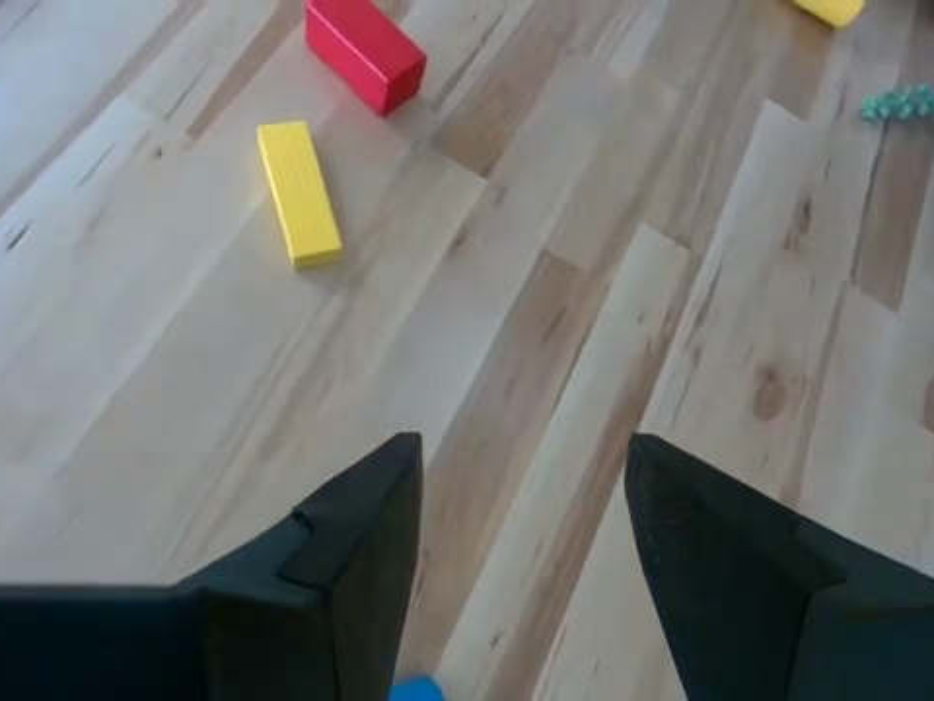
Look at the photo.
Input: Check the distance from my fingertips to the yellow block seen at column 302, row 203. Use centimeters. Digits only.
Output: 23.7
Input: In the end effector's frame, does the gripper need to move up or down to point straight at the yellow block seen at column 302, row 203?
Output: up
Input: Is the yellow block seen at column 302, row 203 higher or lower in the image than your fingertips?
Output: higher
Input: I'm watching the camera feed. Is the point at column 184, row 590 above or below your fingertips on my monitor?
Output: below
